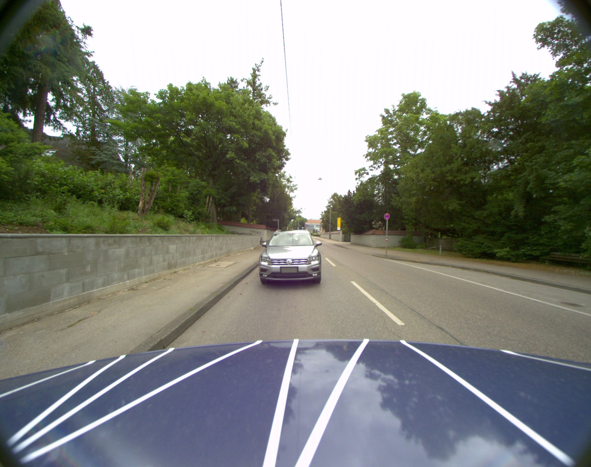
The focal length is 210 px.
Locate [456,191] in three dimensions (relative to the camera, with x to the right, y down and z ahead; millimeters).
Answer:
(10972, -3047, 14287)

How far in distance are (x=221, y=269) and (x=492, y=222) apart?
16725 mm

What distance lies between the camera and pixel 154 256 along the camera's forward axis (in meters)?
5.67

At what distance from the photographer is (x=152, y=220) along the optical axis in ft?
29.8

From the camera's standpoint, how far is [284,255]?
19.3 feet

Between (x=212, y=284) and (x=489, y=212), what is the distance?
1537 centimetres

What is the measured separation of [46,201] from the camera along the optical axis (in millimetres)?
6326

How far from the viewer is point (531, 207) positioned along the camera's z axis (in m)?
11.6

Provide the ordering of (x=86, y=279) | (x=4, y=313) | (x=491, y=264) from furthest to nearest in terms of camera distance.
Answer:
(x=491, y=264), (x=86, y=279), (x=4, y=313)

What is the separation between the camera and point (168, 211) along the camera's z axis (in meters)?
10.8

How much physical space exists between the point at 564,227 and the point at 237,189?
19323mm

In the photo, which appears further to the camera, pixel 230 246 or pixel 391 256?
pixel 391 256

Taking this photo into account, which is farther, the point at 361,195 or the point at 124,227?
the point at 361,195

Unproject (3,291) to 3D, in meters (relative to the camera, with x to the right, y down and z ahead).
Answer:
(-3.89, 0.73, 2.75)

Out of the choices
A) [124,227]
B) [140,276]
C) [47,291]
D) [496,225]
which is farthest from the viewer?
[496,225]

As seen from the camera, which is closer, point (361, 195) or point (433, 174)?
point (433, 174)

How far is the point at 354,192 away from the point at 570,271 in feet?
65.5

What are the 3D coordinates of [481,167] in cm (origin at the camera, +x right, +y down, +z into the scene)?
(1126, -416, 1267)

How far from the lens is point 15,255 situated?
288 centimetres

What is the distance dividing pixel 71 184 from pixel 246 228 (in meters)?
17.2

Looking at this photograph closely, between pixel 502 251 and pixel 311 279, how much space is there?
42.8 ft

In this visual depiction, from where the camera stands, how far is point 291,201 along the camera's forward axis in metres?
37.3

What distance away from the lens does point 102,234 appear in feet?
19.0
